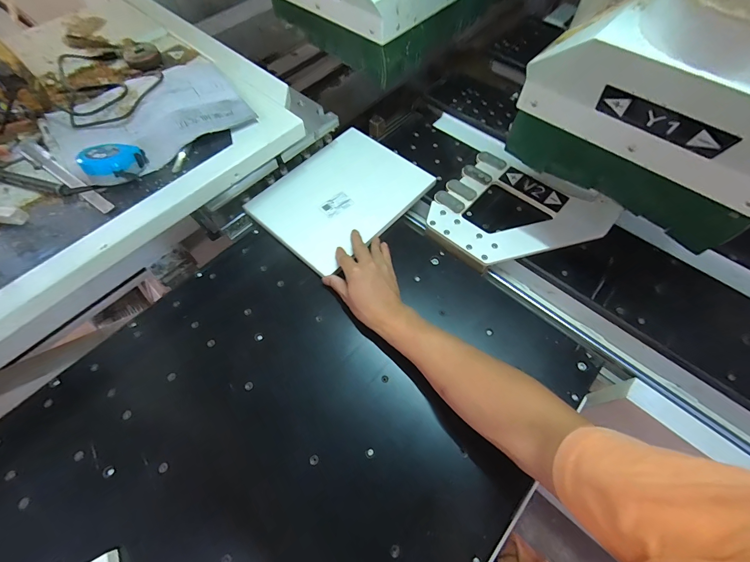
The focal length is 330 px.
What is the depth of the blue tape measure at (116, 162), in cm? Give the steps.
Opposite edges: (77, 164), (149, 161)
Real span ~ 10.5 cm
Span in the image = sqrt((149 - 77)**2 + (164 - 161)**2) = 72 px
Distance = focal length * real span / span in the image = 330 * 10.5 / 72 = 48.1 cm
